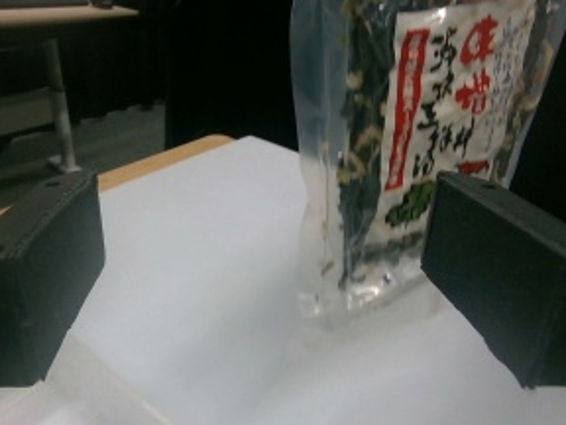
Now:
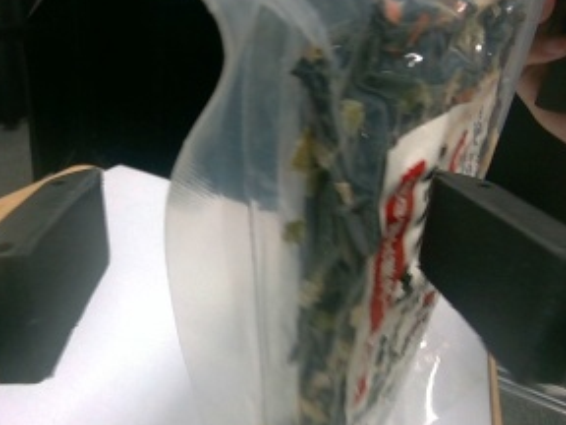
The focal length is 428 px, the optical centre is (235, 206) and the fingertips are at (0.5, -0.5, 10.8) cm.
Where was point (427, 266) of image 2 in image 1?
[500, 159]
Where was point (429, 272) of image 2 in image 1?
[499, 159]
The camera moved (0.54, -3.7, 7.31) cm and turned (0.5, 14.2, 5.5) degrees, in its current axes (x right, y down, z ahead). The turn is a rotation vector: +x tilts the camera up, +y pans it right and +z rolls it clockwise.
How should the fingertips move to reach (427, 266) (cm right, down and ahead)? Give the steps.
Same point in image 1: (500, 159)
Lens distortion: small
Without the rotation = (500, 159) rotated by (-0.5, -14.2, -5.5) degrees = (366, 150)
Parallax in y = 150 − 266 = -116 px
Pixels from centre = 150 − 206 = -56 px
Depth = (focal length × move down − pixels from centre × move ahead) ÷ parallax = (428 × (-3.7) − (-56) × 7.31) ÷ (-116) = (-1583.6 − (-409.36)) ÷ (-116) = -1174.24 ÷ (-116) = 10.1 cm
Right of the camera = (x − centre x) × depth ÷ focal length = (427 − 235) × 10.1 ÷ 428 = 4.5 cm
Down from the camera = (y − centre y) × depth ÷ focal length = (266 − 206) × 10.1 ÷ 428 = 1.4 cm
From the fingertips = (right, down, depth) − fingertips = (4.5, 1.4, 10.1) − (0.5, -0.5, 10.8) = (4.0, 1.9, -0.7) cm
Between the fingers? maybe
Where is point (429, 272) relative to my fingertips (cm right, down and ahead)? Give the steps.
Same point in image 1: (499, 159)
Lens distortion: small
Without the rotation = (499, 159) rotated by (-0.5, -14.2, -5.5) degrees = (365, 150)
Parallax in y = 150 − 272 = -122 px
Pixels from centre = 150 − 206 = -56 px
Depth = (focal length × move down − pixels from centre × move ahead) ÷ parallax = (428 × (-3.7) − (-56) × 7.31) ÷ (-122) = (-1583.6 − (-409.36)) ÷ (-122) = -1174.24 ÷ (-122) = 9.6 cm
Right of the camera = (x − centre x) × depth ÷ focal length = (429 − 235) × 9.6 ÷ 428 = 4.4 cm
Down from the camera = (y − centre y) × depth ÷ focal length = (272 − 206) × 9.6 ÷ 428 = 1.5 cm
From the fingertips = (right, down, depth) − fingertips = (4.4, 1.5, 9.6) − (0.5, -0.5, 10.8) = (3.9, 2.0, -1.2) cm
Between the fingers? maybe
